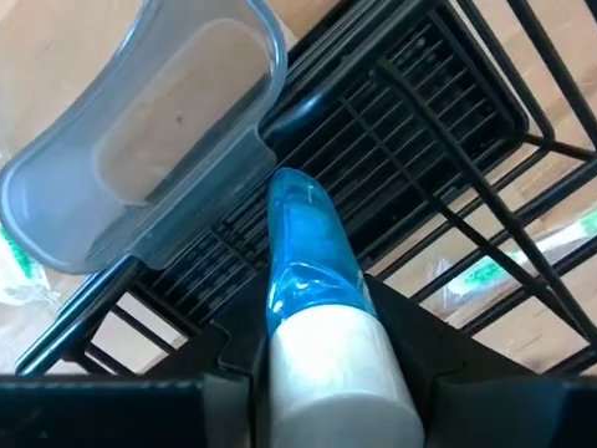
- the white cap @ (338, 368) depth (from camera): 0.061 meters
- depth difference (the point at (527, 308) farther than the point at (587, 154)): 0.031 meters
- extra camera distance the point at (144, 131) compared to the point at (397, 325): 0.054 meters
- the point at (403, 335)-to-point at (56, 296) depth gap: 0.102 meters
- the point at (190, 98) observed depth: 0.127 meters
